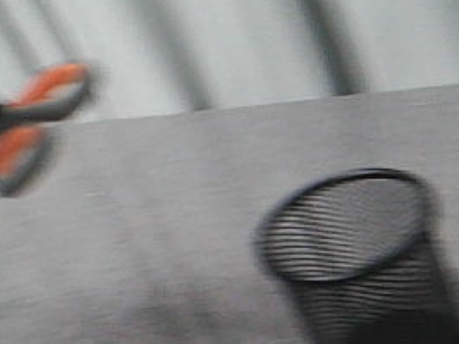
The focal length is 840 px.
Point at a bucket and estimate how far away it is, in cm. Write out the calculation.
Position in the image: (363, 294)
Opposite edges: (305, 331), (442, 263)
Size in pixels = sqrt((442 - 305)^2 + (331 - 263)^2) = 153 px
Actual size ≈ 7.0 cm
Depth = focal length * actual size / size in pixels = 840 * 7.0 / 153 = 38.4 cm
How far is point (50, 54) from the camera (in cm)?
85.5
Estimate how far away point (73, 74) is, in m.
0.39
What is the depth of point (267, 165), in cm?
67.1
